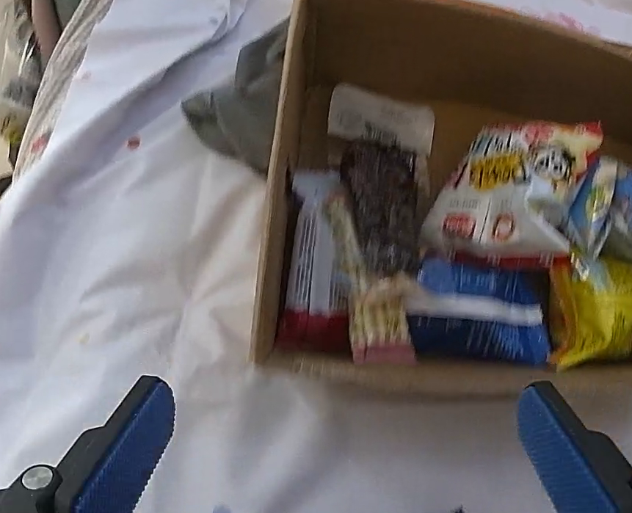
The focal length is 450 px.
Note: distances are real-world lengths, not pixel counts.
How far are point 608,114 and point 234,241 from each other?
0.900 feet

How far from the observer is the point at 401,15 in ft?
0.69

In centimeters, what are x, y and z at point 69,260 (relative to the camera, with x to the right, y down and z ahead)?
(-16.7, 0.2, 27.3)

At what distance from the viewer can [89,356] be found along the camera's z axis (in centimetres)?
24.0

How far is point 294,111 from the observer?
225 mm

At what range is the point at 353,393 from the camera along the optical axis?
0.24 m

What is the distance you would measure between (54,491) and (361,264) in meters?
0.18

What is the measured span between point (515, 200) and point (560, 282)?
0.07 metres

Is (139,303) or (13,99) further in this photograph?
(13,99)

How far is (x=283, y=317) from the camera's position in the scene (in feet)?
0.78

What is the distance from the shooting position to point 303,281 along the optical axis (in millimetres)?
240

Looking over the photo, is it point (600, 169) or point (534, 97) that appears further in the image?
point (534, 97)

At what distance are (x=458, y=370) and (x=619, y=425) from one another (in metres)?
0.15

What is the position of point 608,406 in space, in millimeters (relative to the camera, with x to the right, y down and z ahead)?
(193, 100, 244)

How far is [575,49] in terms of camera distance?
0.20 m

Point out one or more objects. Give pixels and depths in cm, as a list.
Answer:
- blue pack [478,310]: 22.8 cm
- cardboard box [496,376]: 19.3 cm
- white bed sheet [107,259]: 27.5 cm
- yellow bag [599,314]: 21.9 cm

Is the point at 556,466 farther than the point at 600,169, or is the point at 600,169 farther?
the point at 600,169

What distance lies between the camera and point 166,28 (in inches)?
14.75
